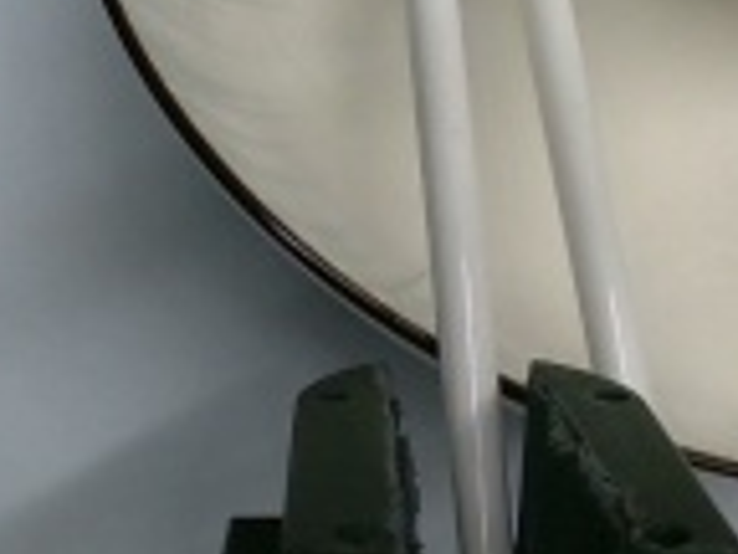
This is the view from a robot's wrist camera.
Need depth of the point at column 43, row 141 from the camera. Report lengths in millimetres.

about 159 millimetres

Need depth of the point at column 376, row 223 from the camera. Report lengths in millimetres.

about 146 millimetres

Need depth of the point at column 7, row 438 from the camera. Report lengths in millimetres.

about 138 millimetres

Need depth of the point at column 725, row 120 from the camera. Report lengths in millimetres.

about 164 millimetres

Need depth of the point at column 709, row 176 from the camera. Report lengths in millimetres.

about 159 millimetres

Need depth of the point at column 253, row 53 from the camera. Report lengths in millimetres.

about 151 millimetres

